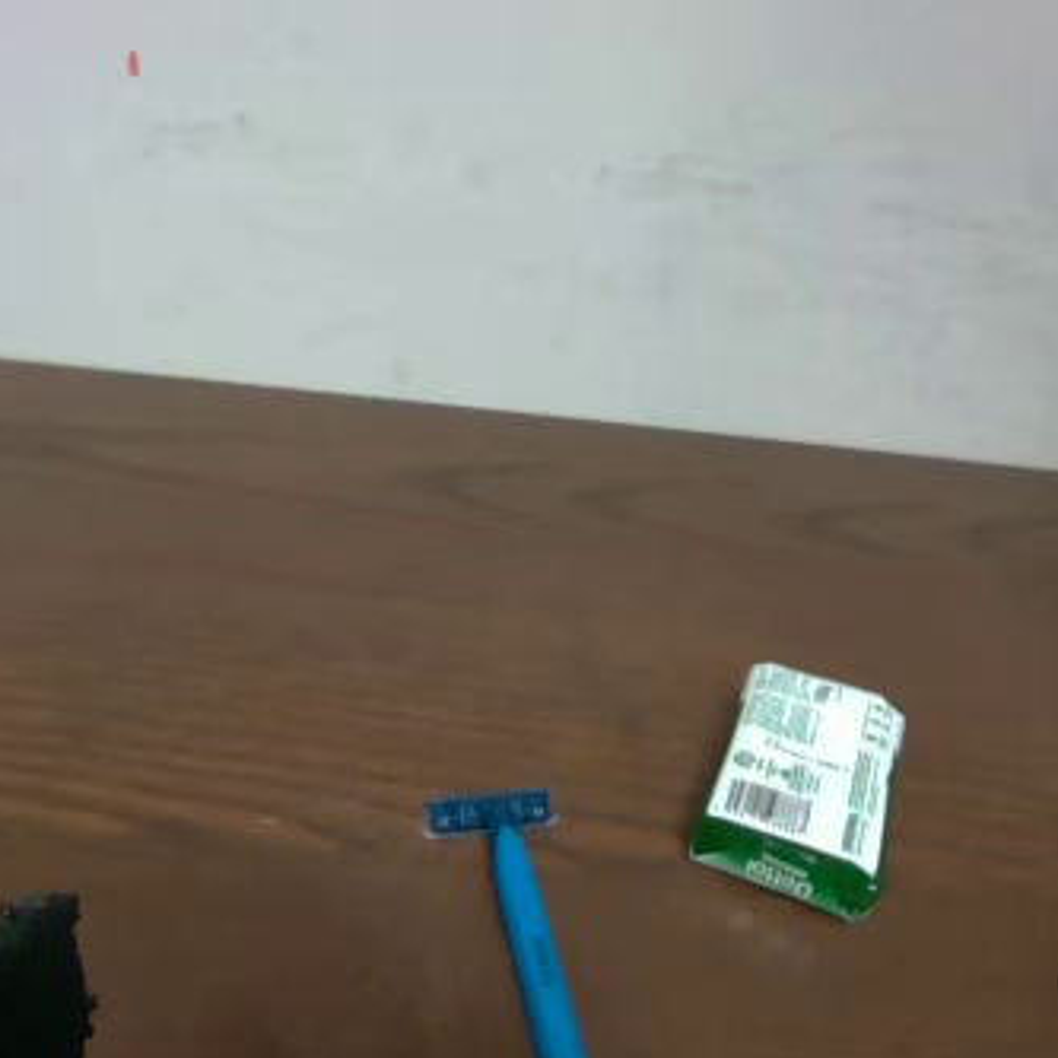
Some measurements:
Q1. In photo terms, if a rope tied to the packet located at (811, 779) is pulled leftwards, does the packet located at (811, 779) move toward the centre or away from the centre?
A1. toward the centre

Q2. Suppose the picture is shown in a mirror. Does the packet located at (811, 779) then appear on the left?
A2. yes

